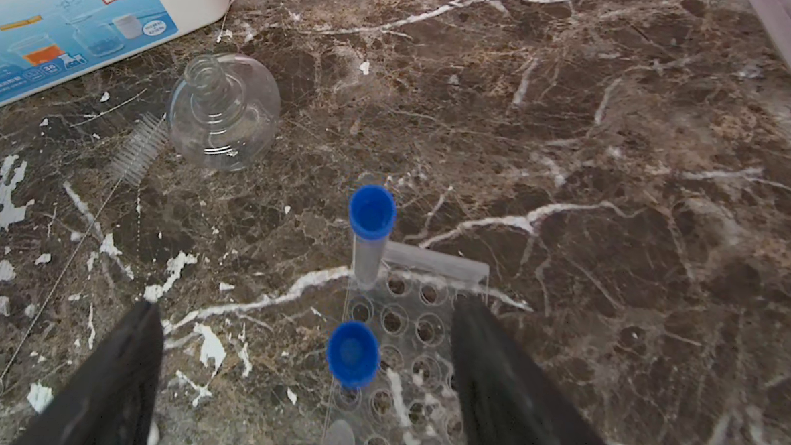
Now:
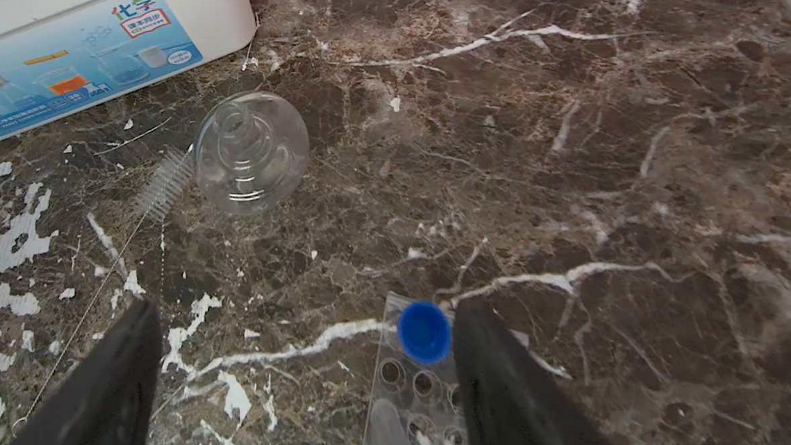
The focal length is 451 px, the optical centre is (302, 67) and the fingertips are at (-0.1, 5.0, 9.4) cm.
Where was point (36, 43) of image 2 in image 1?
[10, 7]
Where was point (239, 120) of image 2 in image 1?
[210, 74]
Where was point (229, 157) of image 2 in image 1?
[201, 111]
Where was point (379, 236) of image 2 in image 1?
[350, 189]
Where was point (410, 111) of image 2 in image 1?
[378, 74]
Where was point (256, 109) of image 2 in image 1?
[229, 68]
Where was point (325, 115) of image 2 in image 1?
[297, 81]
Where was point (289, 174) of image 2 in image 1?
[262, 134]
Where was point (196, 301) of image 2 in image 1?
[172, 259]
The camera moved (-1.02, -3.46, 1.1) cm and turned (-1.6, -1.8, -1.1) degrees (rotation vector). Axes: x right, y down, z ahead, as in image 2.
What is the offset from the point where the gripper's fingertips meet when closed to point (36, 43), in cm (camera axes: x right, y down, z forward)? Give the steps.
Same point in image 1: (10, 7)
Lens distortion: small
With the camera's turn undone = (10, 7) rotated by (1.6, 1.8, 1.1) degrees = (30, -10)
Shift in y = -10 − 43 = -53 px
Pixels from centre = -10 − 67 = -77 px
Depth = (focal length × move down − pixels from centre × move ahead) ÷ shift = (451 × (-3.46) − (-77) × 1.1) ÷ (-53) = (-1560.46 − (-84.7)) ÷ (-53) = -1475.76 ÷ (-53) = 27.8 cm
Right of the camera = (x − centre x) × depth ÷ focal length = (36 − 302) × 27.8 ÷ 451 = -16.4 cm
Down from the camera = (y − centre y) × depth ÷ focal length = (43 − 67) × 27.8 ÷ 451 = -1.5 cm
From the fingertips = (right, down, depth) − fingertips = (-16.4, -1.5, 27.8) − (-0.1, 5.0, 9.4) = (-16.3, -6.5, 18.4) cm
Between the fingers? no
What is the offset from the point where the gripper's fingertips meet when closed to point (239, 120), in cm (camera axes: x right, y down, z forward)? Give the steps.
Same point in image 1: (210, 74)
Lens distortion: small
With the camera's turn undone = (210, 74) rotated by (1.6, 1.8, 1.1) degrees = (225, 60)
Shift in y = 60 − 120 = -60 px
Pixels from centre = 60 − 67 = -7 px
Depth = (focal length × move down − pixels from centre × move ahead) ÷ shift = (451 × (-3.46) − (-7) × 1.1) ÷ (-60) = (-1560.46 − (-7.7)) ÷ (-60) = -1552.76 ÷ (-60) = 25.9 cm
Right of the camera = (x − centre x) × depth ÷ focal length = (239 − 302) × 25.9 ÷ 451 = -3.6 cm
Down from the camera = (y − centre y) × depth ÷ focal length = (120 − 67) × 25.9 ÷ 451 = 3.0 cm
From the fingertips = (right, down, depth) − fingertips = (-3.6, 3.0, 25.9) − (-0.1, 5.0, 9.4) = (-3.5, -2.0, 16.5) cm
Between the fingers? no
